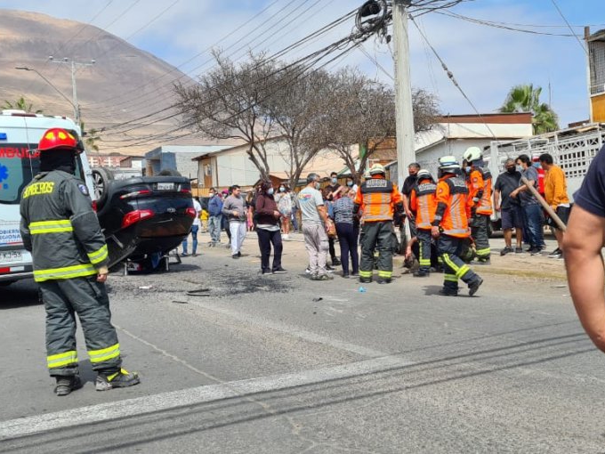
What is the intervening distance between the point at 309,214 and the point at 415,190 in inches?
80.0

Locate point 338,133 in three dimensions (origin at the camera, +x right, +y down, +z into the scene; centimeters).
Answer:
(189, -486, 3430)

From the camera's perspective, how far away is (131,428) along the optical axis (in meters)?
4.33

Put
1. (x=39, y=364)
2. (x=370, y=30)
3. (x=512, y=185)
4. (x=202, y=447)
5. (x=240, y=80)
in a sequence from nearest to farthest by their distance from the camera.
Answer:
(x=202, y=447)
(x=39, y=364)
(x=512, y=185)
(x=370, y=30)
(x=240, y=80)

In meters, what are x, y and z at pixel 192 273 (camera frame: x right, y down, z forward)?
(-2.22, 0.95, 13.38)

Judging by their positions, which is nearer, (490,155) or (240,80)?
(490,155)

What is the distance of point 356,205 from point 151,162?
2366 inches

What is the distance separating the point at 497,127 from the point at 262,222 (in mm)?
27043

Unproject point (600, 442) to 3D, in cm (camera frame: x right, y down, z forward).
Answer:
(168, 121, 365)

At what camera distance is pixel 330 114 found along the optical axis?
34784mm

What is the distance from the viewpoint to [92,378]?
18.7ft

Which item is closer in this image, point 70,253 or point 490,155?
point 70,253

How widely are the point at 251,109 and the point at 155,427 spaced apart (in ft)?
106

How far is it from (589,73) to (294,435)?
2400 centimetres

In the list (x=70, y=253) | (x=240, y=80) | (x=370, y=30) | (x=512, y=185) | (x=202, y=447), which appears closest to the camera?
(x=202, y=447)

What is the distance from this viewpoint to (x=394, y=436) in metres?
3.93

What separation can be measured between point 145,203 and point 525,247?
780cm

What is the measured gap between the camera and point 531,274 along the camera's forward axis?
10555mm

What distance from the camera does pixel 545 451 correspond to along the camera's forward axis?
11.7 ft

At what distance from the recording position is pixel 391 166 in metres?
30.5

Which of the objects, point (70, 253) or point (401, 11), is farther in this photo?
point (401, 11)

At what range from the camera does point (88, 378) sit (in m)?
5.70

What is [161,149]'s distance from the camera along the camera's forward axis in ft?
213
